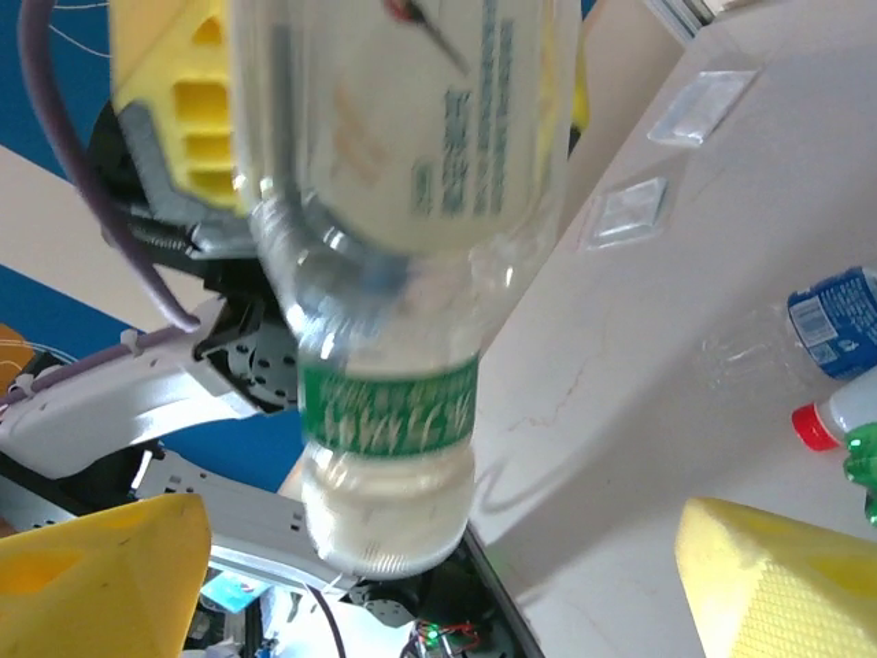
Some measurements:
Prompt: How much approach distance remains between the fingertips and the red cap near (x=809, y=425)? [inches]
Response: 8.4

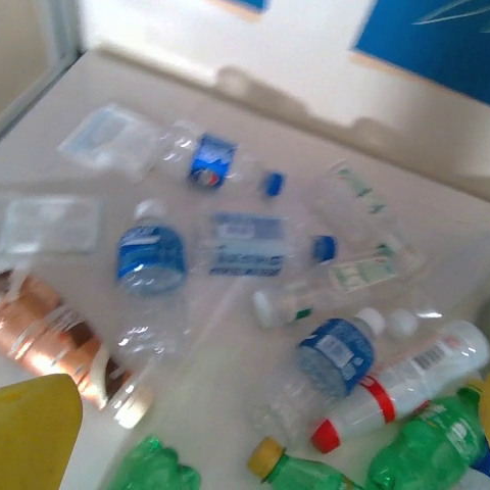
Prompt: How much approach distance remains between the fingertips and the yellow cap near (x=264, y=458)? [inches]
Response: 5.6

